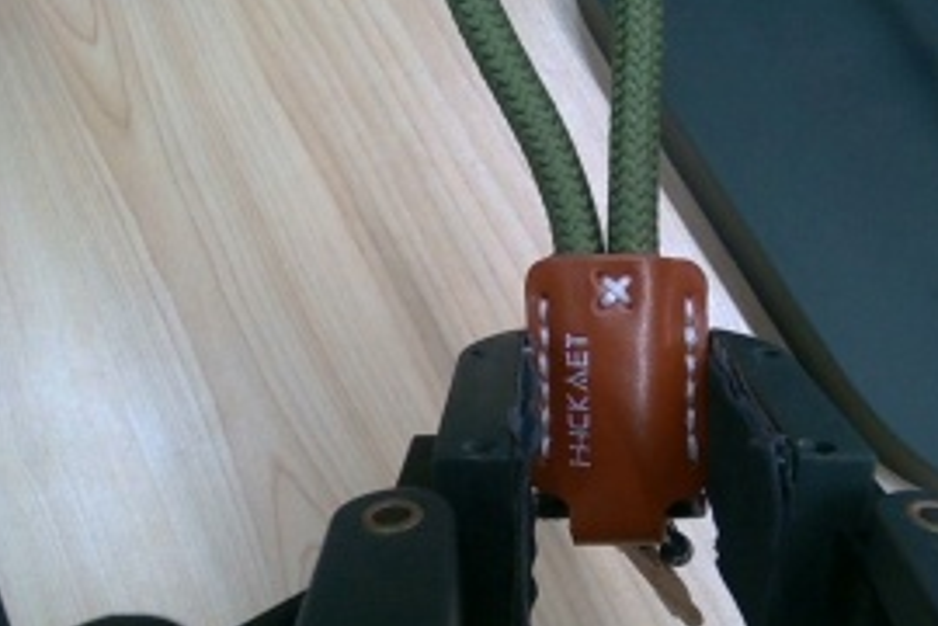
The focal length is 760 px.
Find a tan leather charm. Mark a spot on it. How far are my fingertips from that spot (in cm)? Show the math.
Where the fingertips would meet: at (613, 408), depth ≈ 11.2 cm
Tan leather charm: at (613, 307), depth ≈ 8.4 cm
Ahead = object depth − fingertip depth = 8.4 − 11.2 = -2.8 cm
Right of the fingertips ≈ -0.2 cm
Down from the fingertips ≈ -1.3 cm
Distance = √(ahead² + right² + down²) = √((-2.8)² + (-0.2)² + (-1.3)²) = 3.1 cm
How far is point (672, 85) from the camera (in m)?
0.267
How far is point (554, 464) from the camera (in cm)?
8.7
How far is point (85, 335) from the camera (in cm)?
26.2
